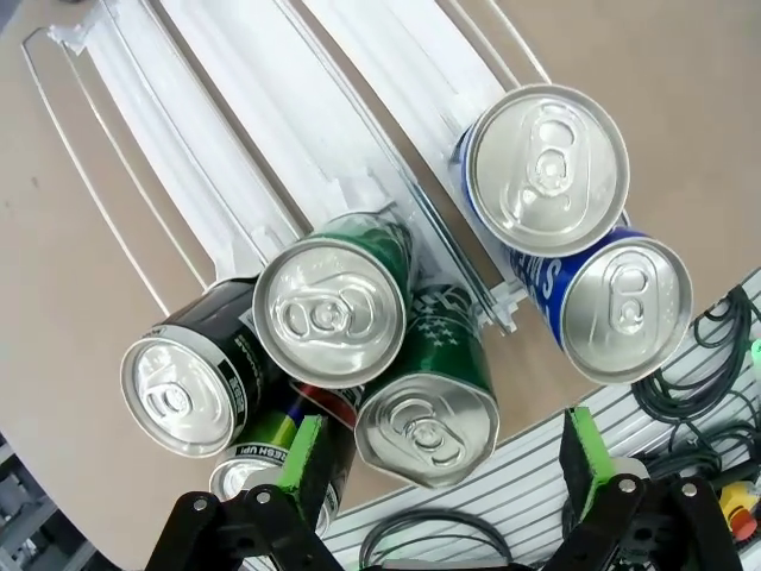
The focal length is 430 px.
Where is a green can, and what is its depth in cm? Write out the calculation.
Pixel: (426, 428)
Edge pixels: (391, 366), (497, 409)
Apparent size = sqrt((497 - 391)^2 + (409 - 366)^2) = 114 px
Physical size ≈ 4.0 cm
Depth = focal length * physical size / apparent size = 430 * 4.0 / 114 = 15.1 cm
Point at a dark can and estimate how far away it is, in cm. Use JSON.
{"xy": [196, 375], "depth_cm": 14.7}
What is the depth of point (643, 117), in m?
0.229
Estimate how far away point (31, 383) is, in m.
0.369
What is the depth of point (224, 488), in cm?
16.5
